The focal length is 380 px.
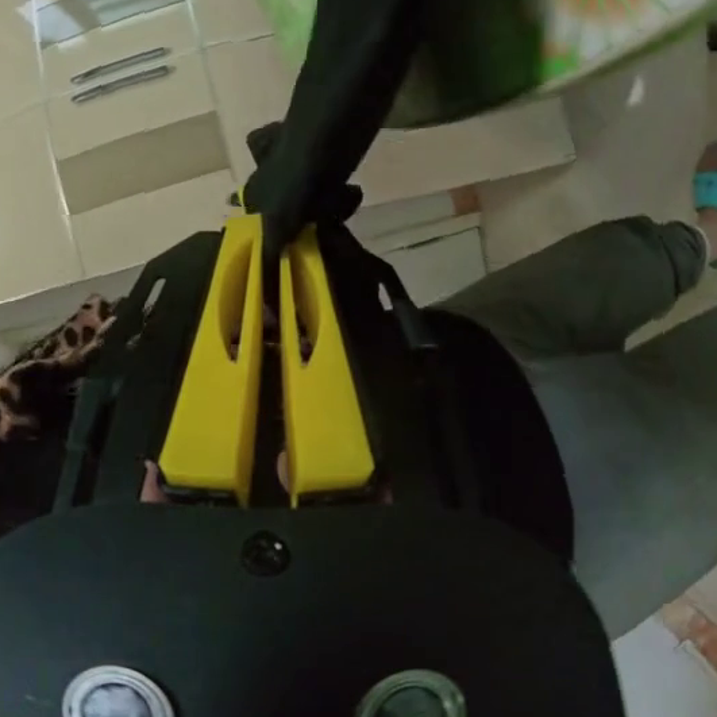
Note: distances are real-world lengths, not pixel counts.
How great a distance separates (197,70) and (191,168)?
28.8 cm

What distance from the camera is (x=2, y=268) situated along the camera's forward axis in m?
0.780

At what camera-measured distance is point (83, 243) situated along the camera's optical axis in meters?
0.850

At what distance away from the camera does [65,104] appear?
2.151ft

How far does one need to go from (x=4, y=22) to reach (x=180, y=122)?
0.717m

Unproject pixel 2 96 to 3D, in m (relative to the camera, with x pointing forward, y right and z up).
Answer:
(0.561, -1.011, 0.713)

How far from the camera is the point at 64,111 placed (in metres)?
0.663

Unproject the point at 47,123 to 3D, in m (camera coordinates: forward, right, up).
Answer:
(0.659, -0.856, 0.627)

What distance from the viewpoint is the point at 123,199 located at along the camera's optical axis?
2.755ft

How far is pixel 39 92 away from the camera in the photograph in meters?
0.607

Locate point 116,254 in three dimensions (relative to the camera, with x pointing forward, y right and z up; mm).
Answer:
(902, -695, 280)

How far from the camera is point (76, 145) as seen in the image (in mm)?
721

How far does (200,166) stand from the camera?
2.890 feet

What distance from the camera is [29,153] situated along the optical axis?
672 millimetres
